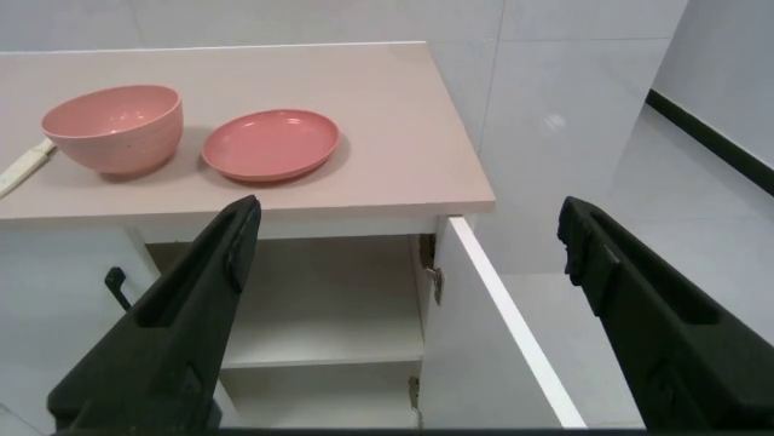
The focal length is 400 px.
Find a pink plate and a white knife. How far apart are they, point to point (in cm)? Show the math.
Pink plate: pixel (270, 145), depth ≈ 52.5 cm
White knife: pixel (36, 156), depth ≈ 50.4 cm
Gap in the image plane ≈ 29.6 cm
Depth gap = 52.5 - 50.4 = 2.1 cm
Distance = √(gap in the image plane² + depth gap²) = √(29.6² + 2.1²) = 29.7 cm
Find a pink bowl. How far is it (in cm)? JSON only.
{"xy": [119, 137], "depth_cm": 41.8}
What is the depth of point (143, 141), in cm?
43.7
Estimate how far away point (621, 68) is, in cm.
95.3
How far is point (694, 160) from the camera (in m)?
1.74
